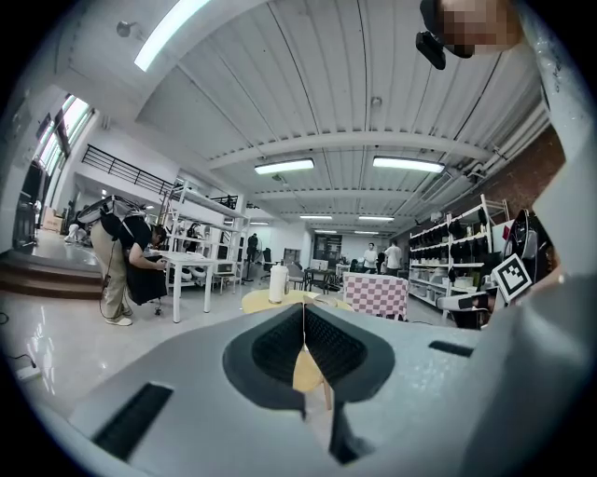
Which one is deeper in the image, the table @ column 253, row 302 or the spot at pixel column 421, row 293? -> The spot at pixel column 421, row 293.
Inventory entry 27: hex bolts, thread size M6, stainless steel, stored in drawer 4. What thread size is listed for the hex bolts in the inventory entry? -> The hex bolts are listed with thread size M6.
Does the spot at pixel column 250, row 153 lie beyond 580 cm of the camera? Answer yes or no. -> No.
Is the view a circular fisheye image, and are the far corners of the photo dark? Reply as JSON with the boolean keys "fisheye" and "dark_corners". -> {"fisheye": true, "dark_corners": true}
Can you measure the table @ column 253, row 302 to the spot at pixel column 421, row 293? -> Around 421 cm.
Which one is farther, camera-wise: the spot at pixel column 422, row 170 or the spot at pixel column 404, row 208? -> The spot at pixel column 404, row 208.
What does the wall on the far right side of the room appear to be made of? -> It appears to be made of brick.
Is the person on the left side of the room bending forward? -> Yes, they are bending forward.
